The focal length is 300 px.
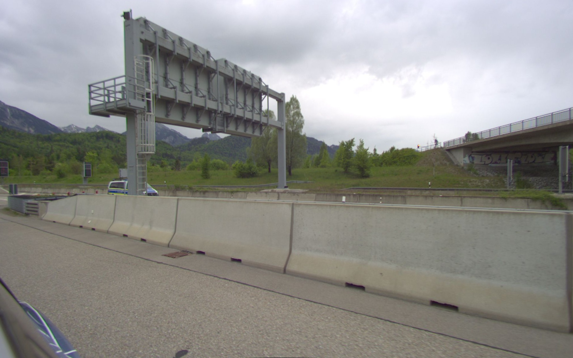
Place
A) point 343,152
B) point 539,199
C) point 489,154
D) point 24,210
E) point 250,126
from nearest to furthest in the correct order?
point 24,210 < point 539,199 < point 250,126 < point 489,154 < point 343,152

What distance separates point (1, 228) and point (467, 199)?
79.8 ft

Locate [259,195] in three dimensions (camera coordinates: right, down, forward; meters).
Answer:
(-2.12, 1.54, 27.54)

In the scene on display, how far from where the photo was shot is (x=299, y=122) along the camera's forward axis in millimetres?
54446

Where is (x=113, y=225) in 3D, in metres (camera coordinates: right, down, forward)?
(-5.21, 1.42, 9.19)

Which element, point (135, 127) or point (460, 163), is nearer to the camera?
point (135, 127)

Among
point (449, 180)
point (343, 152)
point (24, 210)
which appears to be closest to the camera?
point (24, 210)

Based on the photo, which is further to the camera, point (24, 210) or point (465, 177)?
point (465, 177)

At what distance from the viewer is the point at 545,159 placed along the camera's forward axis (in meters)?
50.0

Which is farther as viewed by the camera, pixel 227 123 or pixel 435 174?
pixel 435 174

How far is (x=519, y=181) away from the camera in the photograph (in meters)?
40.3

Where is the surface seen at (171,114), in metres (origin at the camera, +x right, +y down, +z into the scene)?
(-6.23, -3.50, 16.81)

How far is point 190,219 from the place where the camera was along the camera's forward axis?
6.83 m

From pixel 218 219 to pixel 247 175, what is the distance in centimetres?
5385

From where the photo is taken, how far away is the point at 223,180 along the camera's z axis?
61206mm

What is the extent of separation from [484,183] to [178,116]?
43.1 m

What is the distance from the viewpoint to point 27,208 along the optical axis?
16069 millimetres

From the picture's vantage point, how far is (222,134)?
2244cm

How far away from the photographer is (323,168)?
222 feet

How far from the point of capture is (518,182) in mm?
40192

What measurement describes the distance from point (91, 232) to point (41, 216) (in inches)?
279

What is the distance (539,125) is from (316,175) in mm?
33289

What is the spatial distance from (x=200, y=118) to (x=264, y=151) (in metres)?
42.1
